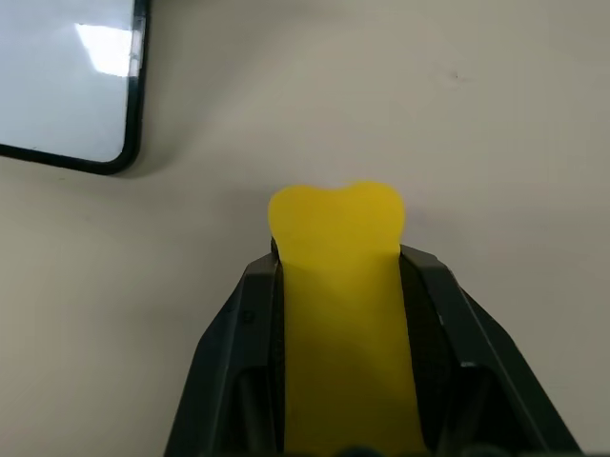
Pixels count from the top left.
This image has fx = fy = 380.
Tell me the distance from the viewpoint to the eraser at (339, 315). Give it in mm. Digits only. 84
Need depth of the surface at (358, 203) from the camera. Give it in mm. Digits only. 95
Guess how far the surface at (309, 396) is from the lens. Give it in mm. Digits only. 77
